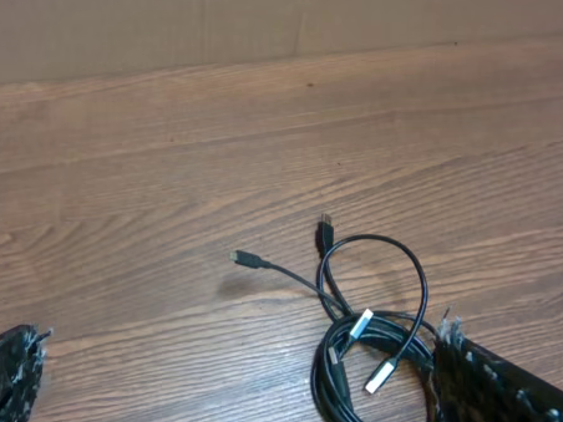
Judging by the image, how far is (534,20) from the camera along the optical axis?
762 millimetres

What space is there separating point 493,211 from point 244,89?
351 mm

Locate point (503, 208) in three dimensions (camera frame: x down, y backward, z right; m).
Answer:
(-0.003, -0.494, 0.256)

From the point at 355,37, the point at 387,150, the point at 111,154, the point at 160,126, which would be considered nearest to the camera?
the point at 111,154

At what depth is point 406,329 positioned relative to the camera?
35.9 cm

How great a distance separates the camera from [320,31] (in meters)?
0.62

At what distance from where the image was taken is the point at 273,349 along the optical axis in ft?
1.14

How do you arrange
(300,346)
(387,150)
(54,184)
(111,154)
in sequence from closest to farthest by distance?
(300,346), (54,184), (111,154), (387,150)

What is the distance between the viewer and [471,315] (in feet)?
1.31

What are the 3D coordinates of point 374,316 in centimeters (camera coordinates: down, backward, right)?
(9.2, -36.2, 8.0)

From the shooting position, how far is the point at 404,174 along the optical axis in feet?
1.65

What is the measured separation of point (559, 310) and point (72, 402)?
44.8 cm

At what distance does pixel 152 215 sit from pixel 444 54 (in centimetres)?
56.6

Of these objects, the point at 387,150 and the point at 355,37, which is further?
the point at 355,37

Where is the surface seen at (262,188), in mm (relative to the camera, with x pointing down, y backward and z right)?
(-25, -457, -23)

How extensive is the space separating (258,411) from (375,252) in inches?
7.72

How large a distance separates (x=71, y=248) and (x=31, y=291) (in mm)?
53

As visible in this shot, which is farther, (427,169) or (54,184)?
(427,169)

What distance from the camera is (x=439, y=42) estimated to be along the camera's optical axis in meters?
0.72

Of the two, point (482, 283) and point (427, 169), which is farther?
point (427, 169)

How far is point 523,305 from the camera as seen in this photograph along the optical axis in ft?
1.36

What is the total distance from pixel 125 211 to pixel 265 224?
0.15 metres

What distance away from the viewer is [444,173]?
515 mm
